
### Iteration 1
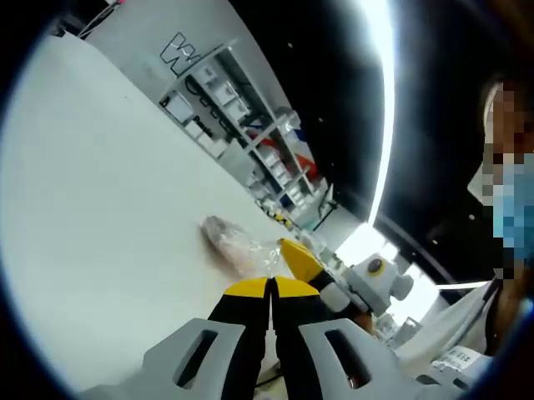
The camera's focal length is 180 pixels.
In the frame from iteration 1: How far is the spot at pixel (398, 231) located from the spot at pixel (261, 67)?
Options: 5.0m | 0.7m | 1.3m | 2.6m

5.0m


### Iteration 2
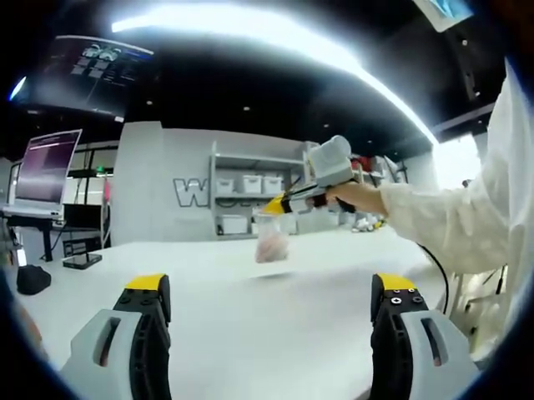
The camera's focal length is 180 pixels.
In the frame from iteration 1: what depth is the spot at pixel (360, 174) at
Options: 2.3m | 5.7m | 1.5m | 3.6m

3.6m

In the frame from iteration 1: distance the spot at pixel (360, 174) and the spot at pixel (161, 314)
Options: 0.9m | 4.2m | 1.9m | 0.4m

4.2m

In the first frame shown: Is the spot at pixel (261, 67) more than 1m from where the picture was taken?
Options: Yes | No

Yes

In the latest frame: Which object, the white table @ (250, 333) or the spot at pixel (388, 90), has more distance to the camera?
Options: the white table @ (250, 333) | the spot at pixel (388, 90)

the spot at pixel (388, 90)

